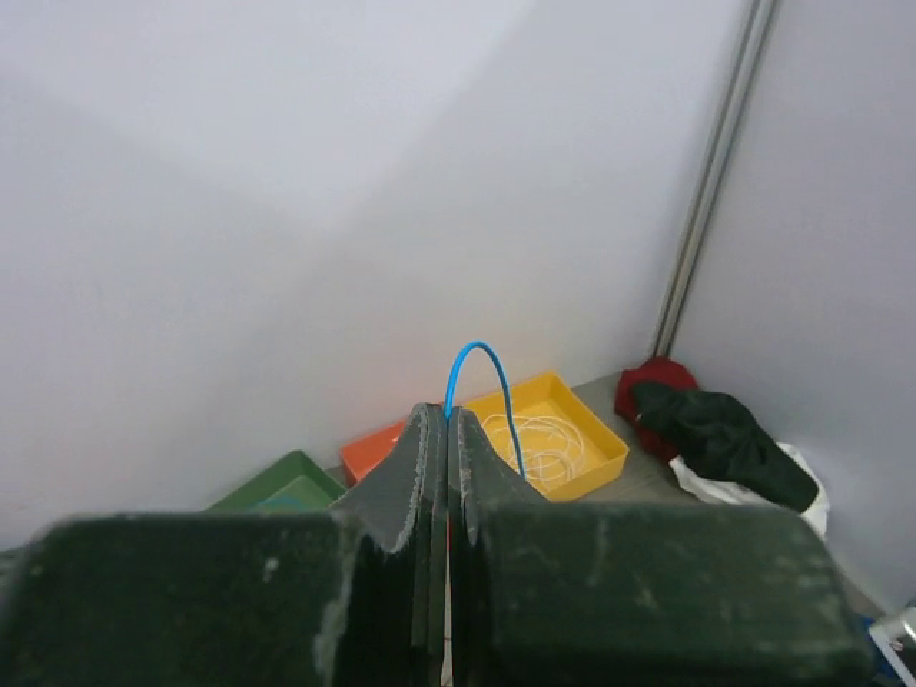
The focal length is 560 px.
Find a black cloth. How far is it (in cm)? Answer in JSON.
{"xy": [717, 435], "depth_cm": 74.2}
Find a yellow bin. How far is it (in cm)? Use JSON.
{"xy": [574, 454], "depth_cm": 88.7}
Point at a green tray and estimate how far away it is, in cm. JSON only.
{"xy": [294, 485], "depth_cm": 83.4}
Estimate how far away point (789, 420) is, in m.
0.822
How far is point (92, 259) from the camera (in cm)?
55.4
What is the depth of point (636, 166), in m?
0.774
